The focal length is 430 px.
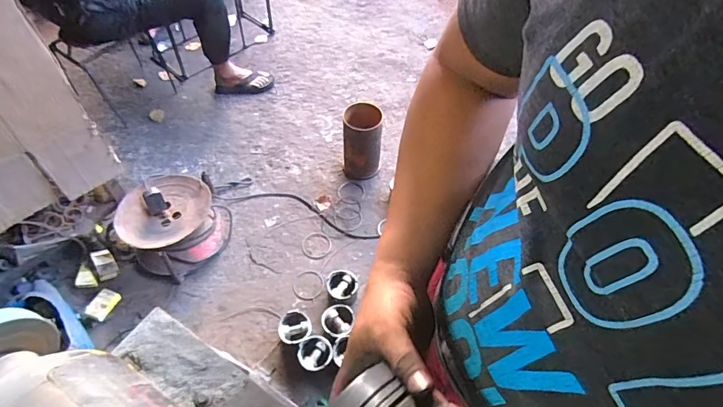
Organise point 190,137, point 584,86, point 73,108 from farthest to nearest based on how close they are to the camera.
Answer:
point 190,137 > point 73,108 > point 584,86

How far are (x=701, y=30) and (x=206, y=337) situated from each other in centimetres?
136.9

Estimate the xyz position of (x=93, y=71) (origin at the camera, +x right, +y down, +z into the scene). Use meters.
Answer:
(-1.188, -0.586, 1.926)

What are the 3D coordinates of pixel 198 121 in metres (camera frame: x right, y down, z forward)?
(-0.691, -0.346, 1.845)

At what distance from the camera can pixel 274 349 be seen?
1.304m

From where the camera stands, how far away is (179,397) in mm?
465

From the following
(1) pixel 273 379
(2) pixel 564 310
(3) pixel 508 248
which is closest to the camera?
(2) pixel 564 310

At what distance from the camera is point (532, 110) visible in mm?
241

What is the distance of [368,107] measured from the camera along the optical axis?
1.482 metres

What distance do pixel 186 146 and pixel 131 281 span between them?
1.992 feet

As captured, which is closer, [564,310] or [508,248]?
[564,310]

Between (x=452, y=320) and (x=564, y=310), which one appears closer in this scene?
(x=564, y=310)

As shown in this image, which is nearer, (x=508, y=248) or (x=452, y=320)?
(x=508, y=248)

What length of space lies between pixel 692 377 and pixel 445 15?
2288 millimetres

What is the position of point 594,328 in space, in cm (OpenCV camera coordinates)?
(12.4, 6.6, 23.0)

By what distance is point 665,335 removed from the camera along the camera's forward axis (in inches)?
7.41

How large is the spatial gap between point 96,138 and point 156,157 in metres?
0.546

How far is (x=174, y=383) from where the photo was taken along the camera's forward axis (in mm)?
473

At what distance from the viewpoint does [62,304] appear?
1257 millimetres

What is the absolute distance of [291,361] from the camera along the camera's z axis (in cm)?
129.2

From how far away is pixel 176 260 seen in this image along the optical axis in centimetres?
140.7

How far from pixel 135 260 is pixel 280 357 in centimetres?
61.0

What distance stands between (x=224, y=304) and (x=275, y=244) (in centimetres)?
26.0
